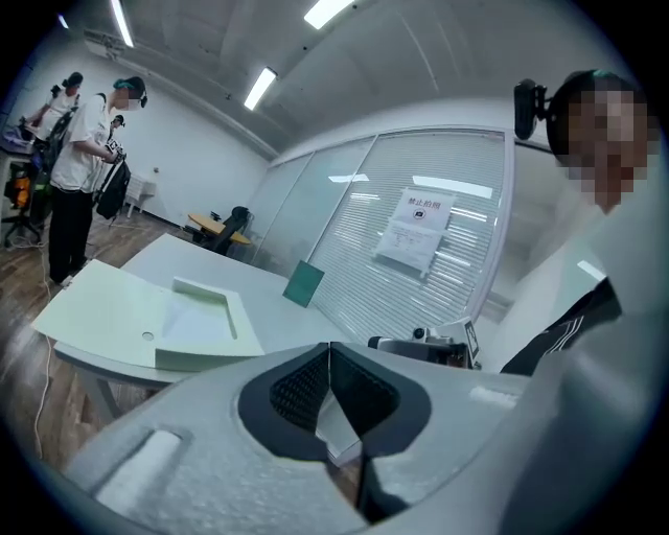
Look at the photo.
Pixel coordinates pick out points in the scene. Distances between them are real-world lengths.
**dist the point at (477, 235) to the point at (331, 276)? A rough figure will do.**
about 91 centimetres

**Find any paper. Give the pixel, then the depth in centimeters. Answer 'n/a' if you can't see it.**
(197, 318), 38 centimetres

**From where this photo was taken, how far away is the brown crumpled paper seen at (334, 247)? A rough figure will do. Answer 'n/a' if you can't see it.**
n/a

